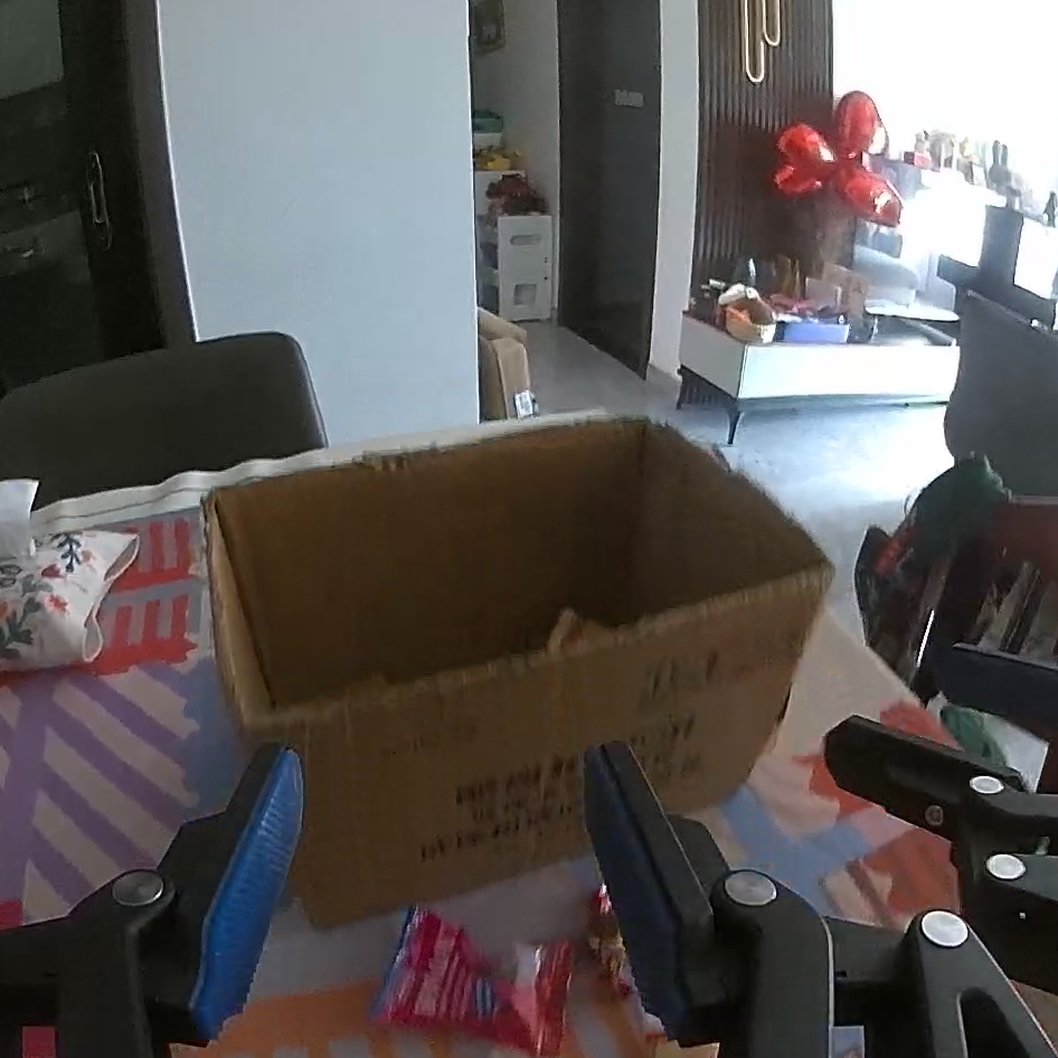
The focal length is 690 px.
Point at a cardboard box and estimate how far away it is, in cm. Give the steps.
Position in the image: (391, 597)
Endpoints: (481, 439), (580, 851)
Size in pixels = √((580 − 481)² + (851 − 439)²) = 424 px
True size ≈ 20.0 cm
Depth = focal length × true size / size in pixels = 690 × 20.0 / 424 = 32.5 cm
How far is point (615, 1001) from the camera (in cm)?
24.7
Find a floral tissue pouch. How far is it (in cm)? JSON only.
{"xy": [18, 613], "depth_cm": 39.4}
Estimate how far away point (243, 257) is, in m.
1.196
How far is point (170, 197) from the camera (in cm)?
107.8
